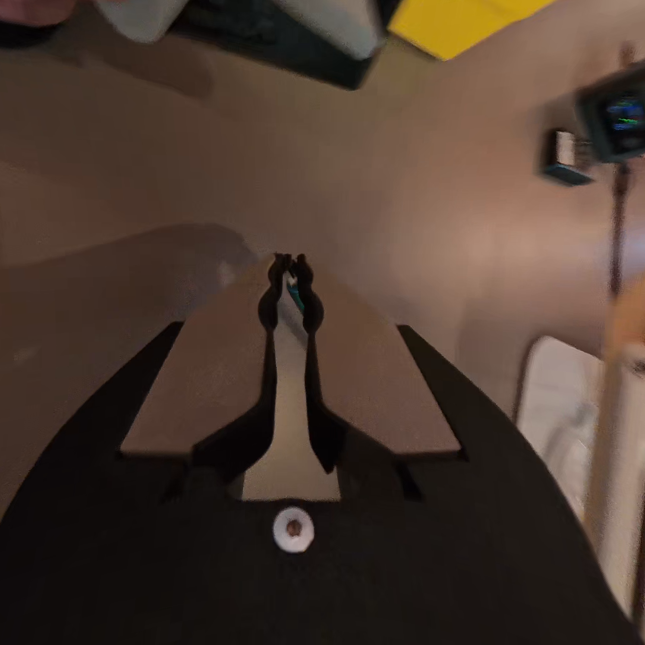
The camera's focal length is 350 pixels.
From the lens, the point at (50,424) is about 5.7 in away.
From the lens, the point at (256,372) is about 3.2 in away.
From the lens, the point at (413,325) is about 9.9 in away.
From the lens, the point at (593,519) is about 8.7 in away.
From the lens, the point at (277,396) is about 7.9 in away.
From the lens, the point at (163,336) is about 3.5 in away.
